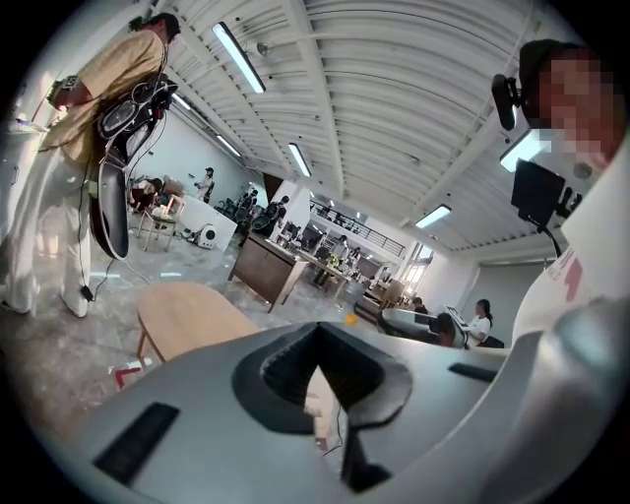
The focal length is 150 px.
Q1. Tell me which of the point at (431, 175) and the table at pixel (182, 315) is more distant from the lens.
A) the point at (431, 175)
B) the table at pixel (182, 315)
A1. A

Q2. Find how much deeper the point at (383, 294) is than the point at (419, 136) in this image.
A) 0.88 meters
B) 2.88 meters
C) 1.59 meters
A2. B

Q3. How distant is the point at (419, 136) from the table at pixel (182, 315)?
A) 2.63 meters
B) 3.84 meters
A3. A

